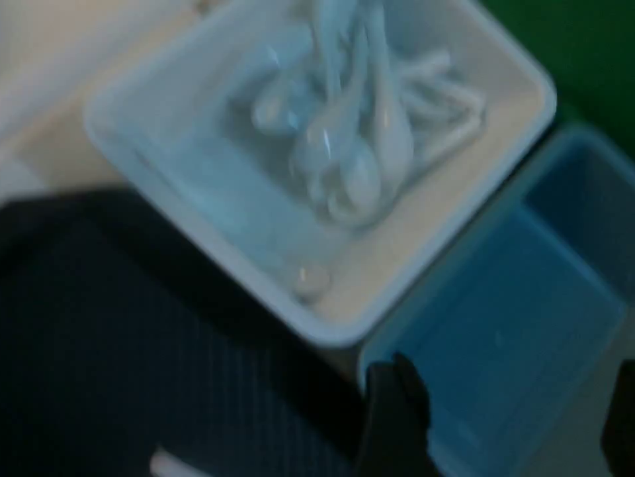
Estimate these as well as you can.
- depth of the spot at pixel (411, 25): 46.9 cm
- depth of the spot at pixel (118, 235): 38.6 cm
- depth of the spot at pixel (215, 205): 40.9 cm
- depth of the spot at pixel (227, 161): 42.4 cm
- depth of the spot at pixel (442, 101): 45.6 cm
